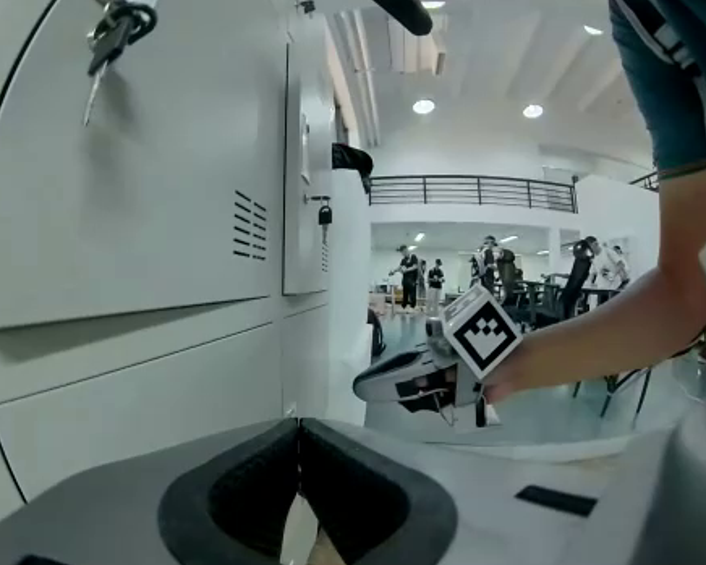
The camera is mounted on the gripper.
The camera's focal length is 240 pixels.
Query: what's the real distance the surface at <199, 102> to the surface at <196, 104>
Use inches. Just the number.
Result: 0.2
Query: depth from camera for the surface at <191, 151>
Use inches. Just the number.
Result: 5.5
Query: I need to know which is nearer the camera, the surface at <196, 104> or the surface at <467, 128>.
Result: surface at <196, 104>
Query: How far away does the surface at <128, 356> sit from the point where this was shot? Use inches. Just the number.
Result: 3.6
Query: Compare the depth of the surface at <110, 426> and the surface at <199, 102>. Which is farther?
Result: surface at <199, 102>
